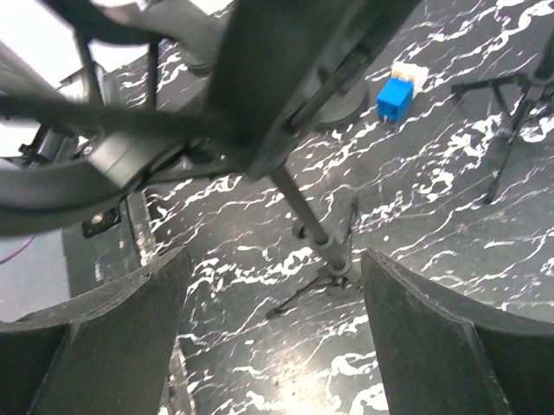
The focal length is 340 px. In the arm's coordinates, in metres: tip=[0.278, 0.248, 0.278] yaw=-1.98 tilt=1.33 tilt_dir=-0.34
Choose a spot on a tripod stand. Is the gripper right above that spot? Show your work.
Tripod stand: pixel (537, 86)
Going straight down, the gripper lands at: (344, 327)
Gap right in the picture ≈ 0.209 m
Gap up in the picture ≈ 0.194 m
Picture right, in the arm's axes = (cos(yaw), sin(yaw)) = (cos(-1.98), sin(-1.98)) = (-0.398, -0.917)
Picture up, in the arm's axes = (-sin(yaw), cos(yaw)) = (0.917, -0.398)
Move = gap right × picture right + gap up × picture up = 0.209 × (-0.398, -0.917) + 0.194 × (0.917, -0.398) = (0.095, -0.269) m
New position = tip + move = (0.278, 0.248) + (0.095, -0.269) = (0.373, -0.021) m
Length of the move = √(0.095² + (-0.269)²) = 0.285 m
Lined up (within 0.02 m)? 0.285 ≥ 0.02, so no
